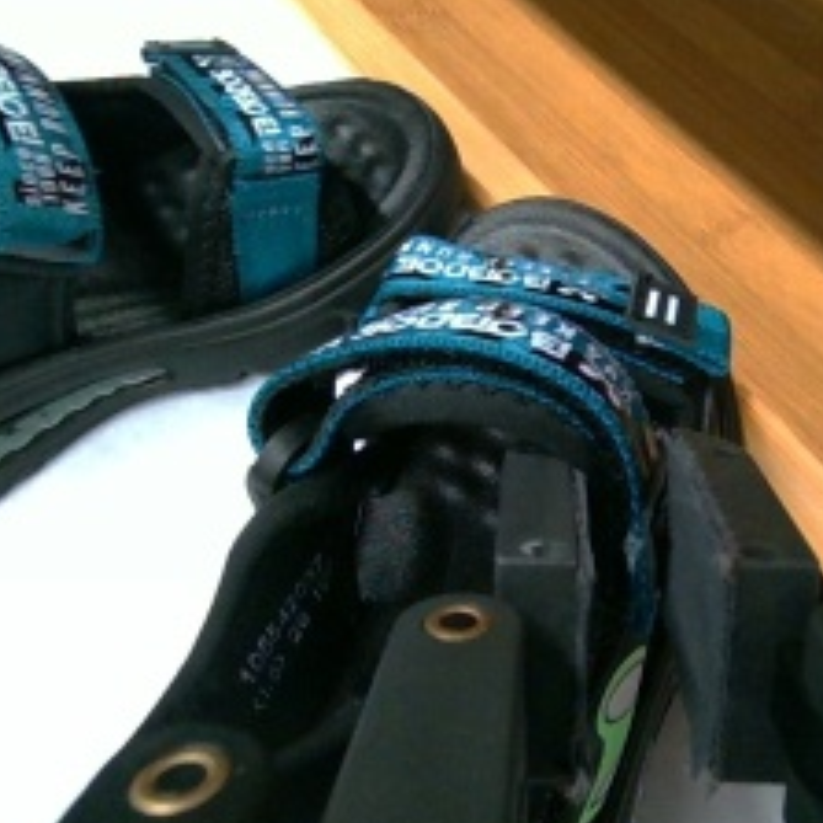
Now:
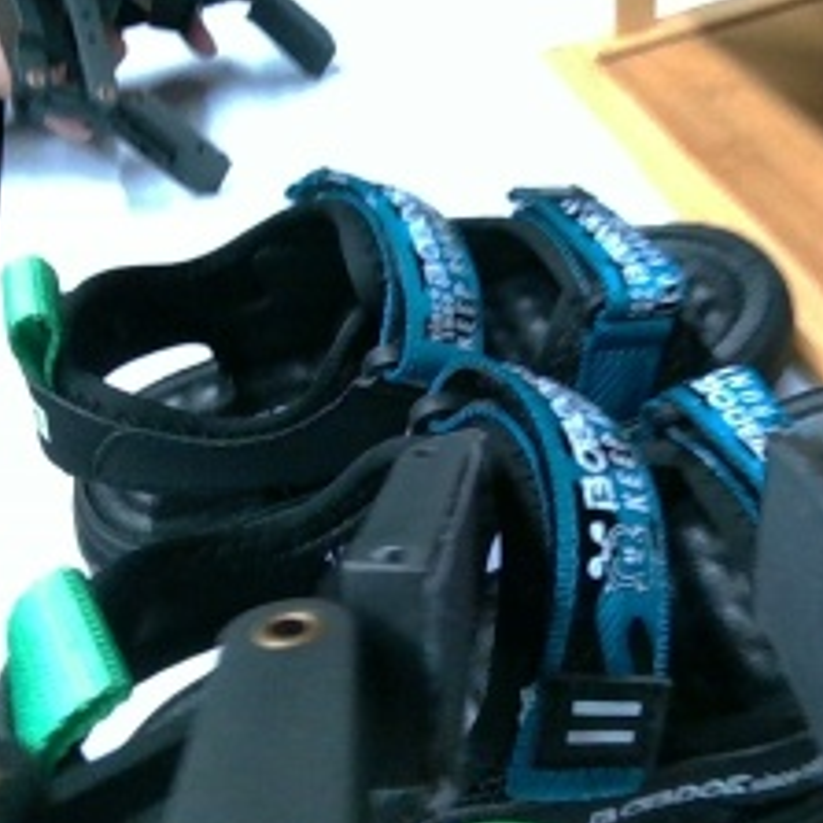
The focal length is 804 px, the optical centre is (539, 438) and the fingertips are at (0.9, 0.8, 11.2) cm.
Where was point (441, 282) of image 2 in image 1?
[31, 140]
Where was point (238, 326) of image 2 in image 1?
out of view
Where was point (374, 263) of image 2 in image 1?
out of view
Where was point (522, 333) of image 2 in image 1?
[186, 207]
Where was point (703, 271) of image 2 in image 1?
[367, 127]
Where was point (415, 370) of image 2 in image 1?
[15, 239]
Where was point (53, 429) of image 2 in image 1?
out of view
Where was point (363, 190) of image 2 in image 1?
out of view
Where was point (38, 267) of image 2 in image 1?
out of view
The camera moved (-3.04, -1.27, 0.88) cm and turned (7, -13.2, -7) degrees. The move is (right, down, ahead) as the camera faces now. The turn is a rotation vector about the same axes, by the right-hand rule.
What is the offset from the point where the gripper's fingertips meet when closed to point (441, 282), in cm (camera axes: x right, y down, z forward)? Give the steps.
In image 1: (31, 140)
Lens distortion: small
With the camera's turn undone = (31, 140) rotated by (-7, 13.2, 7) degrees = (302, 230)
Disparity in x = 302 - 441 = -139 px
Pixels from centre = 302 - 539 = -237 px
Depth = (focal length × move right - pixels from centre × move ahead) / disparity = (804 × (-3.04) - (-237) × 0.88) / (-139) = (-2444.16 - (-208.56)) / (-139) = -2235.6 / (-139) = 16.1 cm
Right of the camera = (x - centre x) × depth / focal length = (441 - 539) × 16.1 / 804 = -2.0 cm
Down from the camera = (y - centre y) × depth / focal length = (282 - 438) × 16.1 / 804 = -3.1 cm
Offset = (right, down, depth) - fingertips = (-2.0, -3.1, 16.1) - (0.9, 0.8, 11.2) = (-2.9, -3.9, 4.9) cm
Between the fingers? no
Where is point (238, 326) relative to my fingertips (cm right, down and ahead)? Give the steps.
In image 1: out of view, so can't triangulate
Estimated depth ≈ 20.5 cm
Right of the camera = (x - centre x) × depth / focal length = (238 - 539) × 20.5 / 804 = -7.7 cm
Down from the camera = (y - centre y) × depth / focal length = (326 - 438) × 20.5 / 804 = -2.9 cm
Offset = (right, down, depth) - fingertips = (-7.7, -2.9, 20.5) - (0.9, 0.8, 11.2) = (-8.6, -3.7, 9.3) cm
Between the fingers? no
